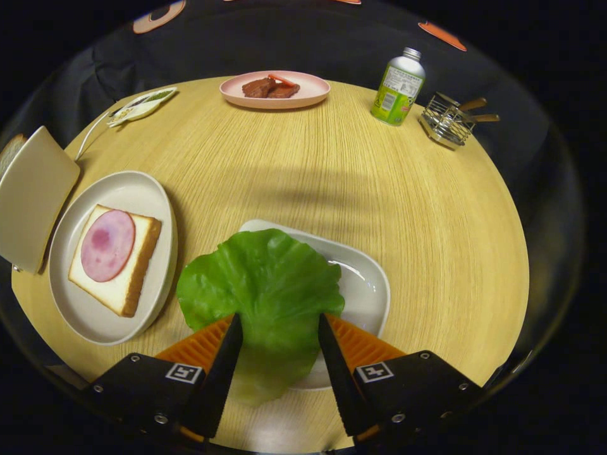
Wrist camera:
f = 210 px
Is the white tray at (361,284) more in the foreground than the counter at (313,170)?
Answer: yes
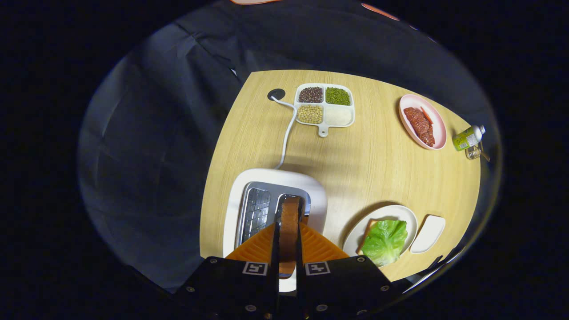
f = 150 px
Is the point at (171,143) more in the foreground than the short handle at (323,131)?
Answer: no
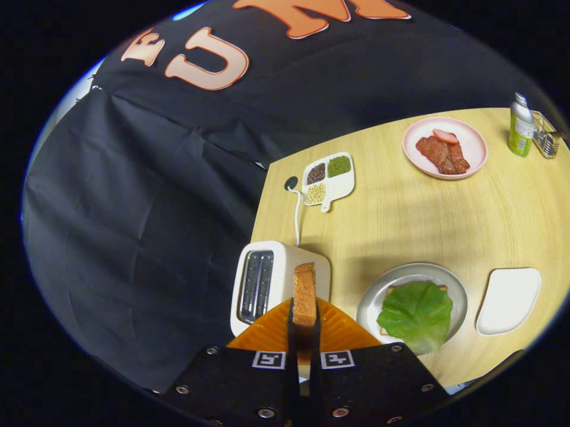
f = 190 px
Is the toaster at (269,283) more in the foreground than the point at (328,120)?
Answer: yes
